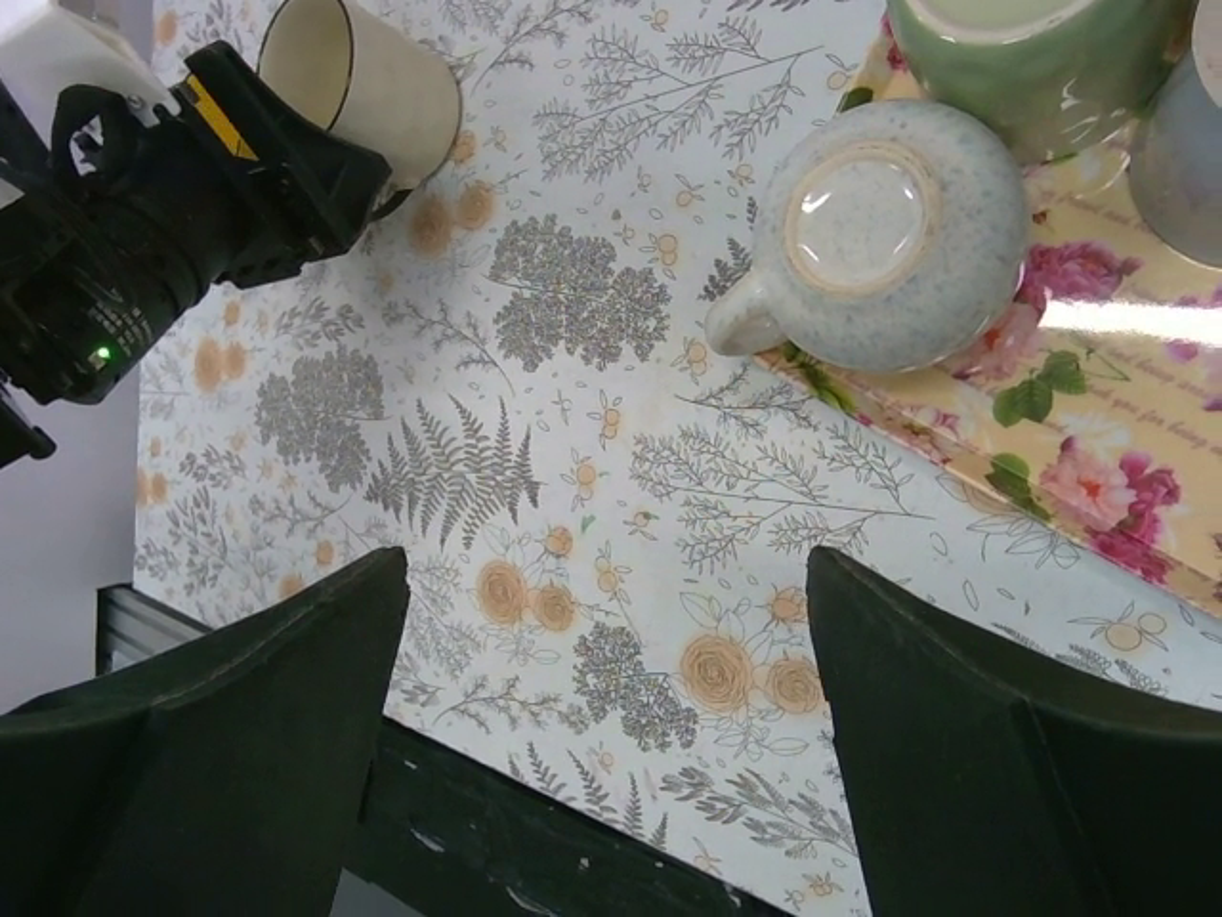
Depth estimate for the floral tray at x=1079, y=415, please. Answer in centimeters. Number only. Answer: 29.0
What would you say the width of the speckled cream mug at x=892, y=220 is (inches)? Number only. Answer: 3.5
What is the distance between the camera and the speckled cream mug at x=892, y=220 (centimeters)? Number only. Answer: 24.2
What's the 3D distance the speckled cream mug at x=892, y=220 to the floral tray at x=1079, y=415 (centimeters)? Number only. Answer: 11.9
